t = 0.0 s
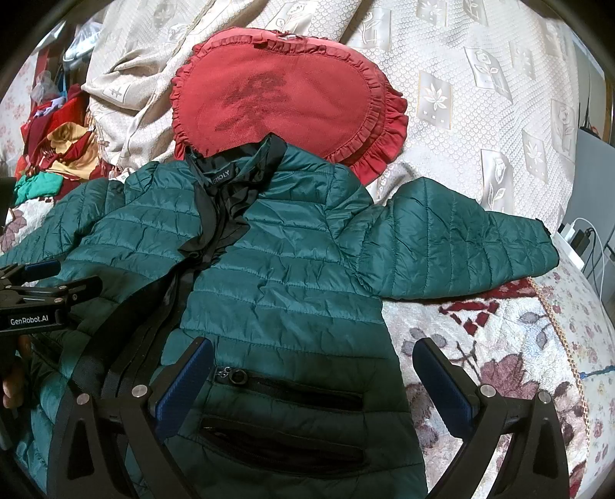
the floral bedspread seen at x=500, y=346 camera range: 0.249 metres
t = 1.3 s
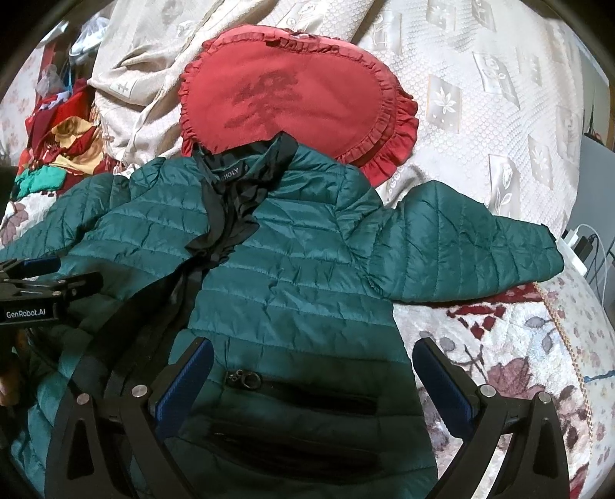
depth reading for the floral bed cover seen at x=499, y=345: 0.257 metres
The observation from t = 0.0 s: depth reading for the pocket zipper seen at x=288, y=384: 0.159 metres
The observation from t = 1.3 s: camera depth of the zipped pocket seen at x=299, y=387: 0.154 metres
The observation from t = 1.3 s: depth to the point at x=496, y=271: 0.290 metres
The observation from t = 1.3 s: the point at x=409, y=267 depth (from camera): 0.275 metres
